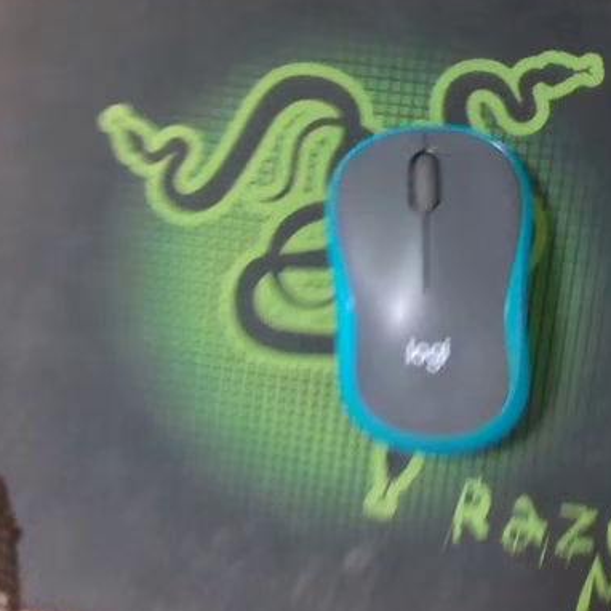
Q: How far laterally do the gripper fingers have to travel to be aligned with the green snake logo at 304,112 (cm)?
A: left by 1.1
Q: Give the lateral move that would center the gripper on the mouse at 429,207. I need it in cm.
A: right by 2.4
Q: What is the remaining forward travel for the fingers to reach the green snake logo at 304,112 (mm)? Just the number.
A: 205
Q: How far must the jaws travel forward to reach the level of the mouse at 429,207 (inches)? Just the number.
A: 6.3
